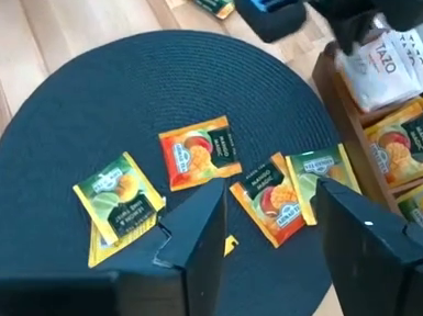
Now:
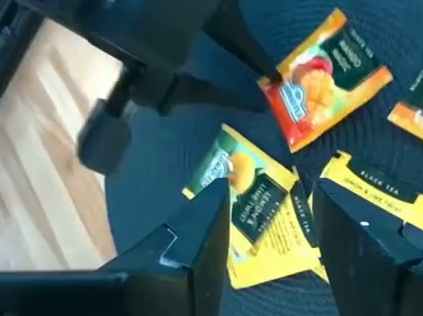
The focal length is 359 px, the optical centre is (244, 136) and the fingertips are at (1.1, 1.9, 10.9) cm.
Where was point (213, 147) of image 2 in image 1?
[112, 164]
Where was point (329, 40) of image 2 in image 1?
[214, 131]
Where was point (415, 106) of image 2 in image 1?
[245, 188]
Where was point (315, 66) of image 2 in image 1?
[202, 144]
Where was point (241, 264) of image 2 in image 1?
[103, 251]
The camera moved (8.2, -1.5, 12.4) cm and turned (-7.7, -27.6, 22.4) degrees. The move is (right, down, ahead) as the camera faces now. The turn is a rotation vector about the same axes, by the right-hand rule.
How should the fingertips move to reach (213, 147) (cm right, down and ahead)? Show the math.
In image 1: (112, 164)
Lens distortion: small
With the camera's turn undone = (112, 164) rotated by (7.7, 27.6, -22.4) degrees = (297, 128)
Disparity in x = 297 - 213 = 84 px
Pixels from centre = 297 - 244 = 53 px
Depth = (focal length · move right - pixels from centre · move ahead) / disparity = (359 · 8.2 - 53 · 12.4) / 84 = (2943.8 - 657.2) / 84 = 2286.6 / 84 = 27.2 cm
Right of the camera = (x - centre x) · depth / focal length = (213 - 244) · 27.2 / 359 = -2.3 cm
Down from the camera = (y - centre y) · depth / focal length = (147 - 136) · 27.2 / 359 = 0.8 cm
Offset = (right, down, depth) - fingertips = (-2.3, 0.8, 27.2) - (1.1, 1.9, 10.9) = (-3.4, -1.1, 16.3) cm
Between the fingers? no
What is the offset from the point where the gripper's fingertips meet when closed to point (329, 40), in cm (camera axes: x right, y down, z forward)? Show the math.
In image 1: (214, 131)
Lens distortion: small
With the camera's turn undone = (214, 131) rotated by (7.7, 27.6, -22.4) degrees = (381, 57)
Disparity in x = 381 - 329 = 52 px
Pixels from centre = 381 - 244 = 137 px
Depth = (focal length · move right - pixels from centre · move ahead) / disparity = (359 · 8.2 - 137 · 12.4) / 52 = (2943.8 - 1698.8) / 52 = 1245 / 52 = 23.9 cm
Right of the camera ≈ 5.7 cm
Down from the camera ≈ -6.5 cm
Offset = (right, down, depth) - fingertips = (5.7, -6.5, 23.9) - (1.1, 1.9, 10.9) = (4.6, -8.4, 13.0) cm
Between the fingers? no
